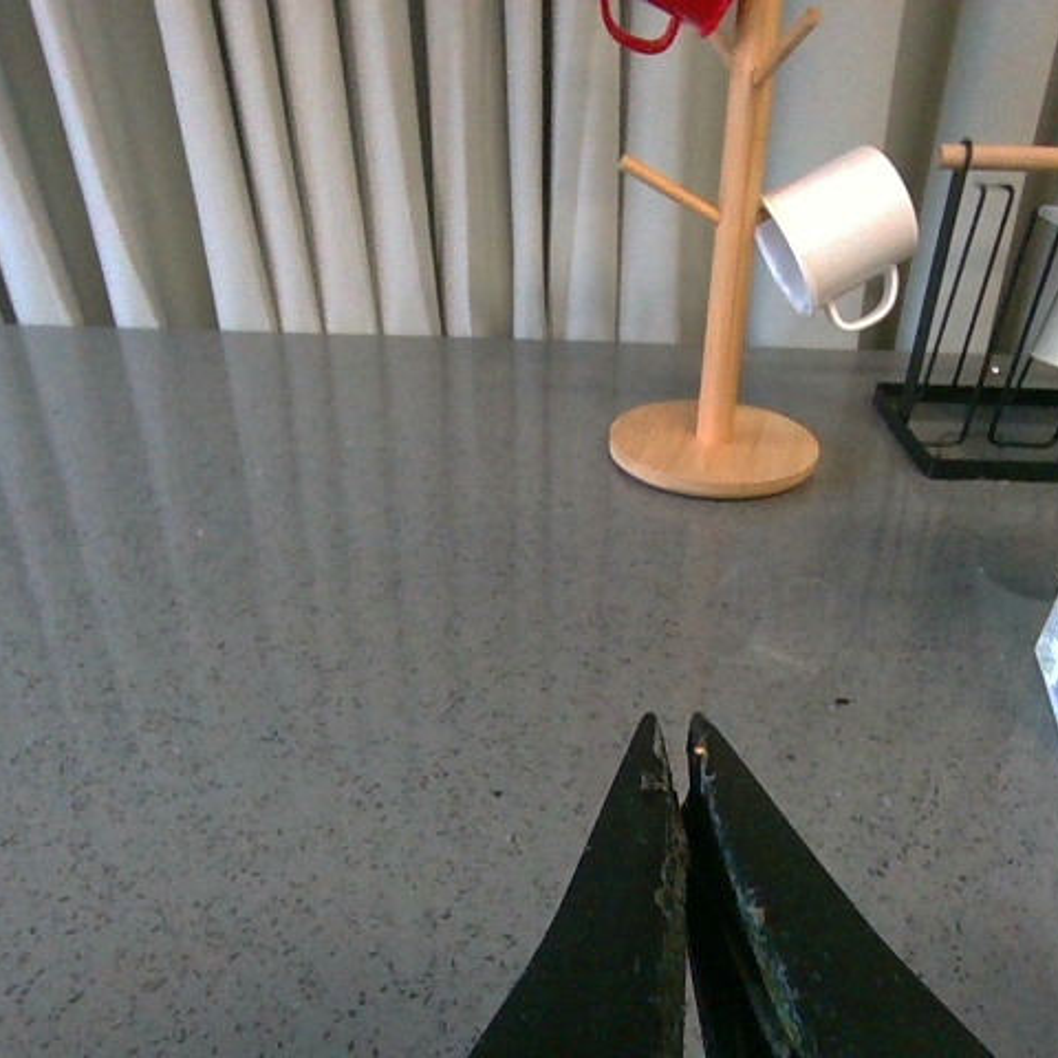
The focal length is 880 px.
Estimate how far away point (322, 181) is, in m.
0.686
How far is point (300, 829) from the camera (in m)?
0.285
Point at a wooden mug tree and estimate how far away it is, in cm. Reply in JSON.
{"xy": [713, 446], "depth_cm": 53.0}
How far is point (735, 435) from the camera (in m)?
0.548
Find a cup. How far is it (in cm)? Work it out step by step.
Position in the image: (838, 230)
Endpoints: (778, 282), (914, 209)
Apparent size = √((914 − 778)² + (282 − 209)²) = 154 px
True size ≈ 8.0 cm
Distance = focal length × true size ÷ apparent size = 880 × 8.0 ÷ 154 = 45.7 cm
